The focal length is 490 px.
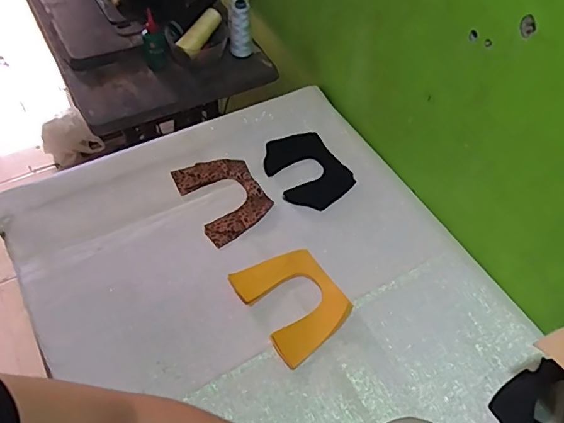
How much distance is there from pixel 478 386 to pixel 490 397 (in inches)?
0.72

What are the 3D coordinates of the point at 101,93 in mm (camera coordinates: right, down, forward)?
(-348, -227, 951)

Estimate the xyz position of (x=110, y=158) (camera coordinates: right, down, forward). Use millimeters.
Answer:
(-293, -90, 844)

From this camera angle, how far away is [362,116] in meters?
0.95

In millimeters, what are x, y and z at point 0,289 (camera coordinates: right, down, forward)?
(-876, 242, 1535)

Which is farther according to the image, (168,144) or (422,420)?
(168,144)

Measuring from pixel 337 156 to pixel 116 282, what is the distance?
1.372ft

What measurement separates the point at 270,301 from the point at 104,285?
24.1 cm

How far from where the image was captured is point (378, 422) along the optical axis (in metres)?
0.61

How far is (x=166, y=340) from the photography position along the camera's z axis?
65.5 centimetres

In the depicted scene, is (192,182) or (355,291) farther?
(192,182)

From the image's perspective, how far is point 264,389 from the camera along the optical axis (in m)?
0.63

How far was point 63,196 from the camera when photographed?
0.79 metres

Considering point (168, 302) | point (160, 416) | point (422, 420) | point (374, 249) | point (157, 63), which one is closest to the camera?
point (160, 416)

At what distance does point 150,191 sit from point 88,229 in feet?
0.37

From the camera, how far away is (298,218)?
79.2cm

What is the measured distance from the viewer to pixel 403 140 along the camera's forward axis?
84.2 centimetres

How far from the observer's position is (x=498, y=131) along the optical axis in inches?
24.64

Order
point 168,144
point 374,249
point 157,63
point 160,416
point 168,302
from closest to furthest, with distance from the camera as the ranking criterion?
point 160,416 < point 168,302 < point 374,249 < point 168,144 < point 157,63

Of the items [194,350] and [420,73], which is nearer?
[194,350]

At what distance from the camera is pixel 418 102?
76.5cm

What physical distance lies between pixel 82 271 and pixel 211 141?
0.31 meters

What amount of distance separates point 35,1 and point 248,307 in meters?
0.94
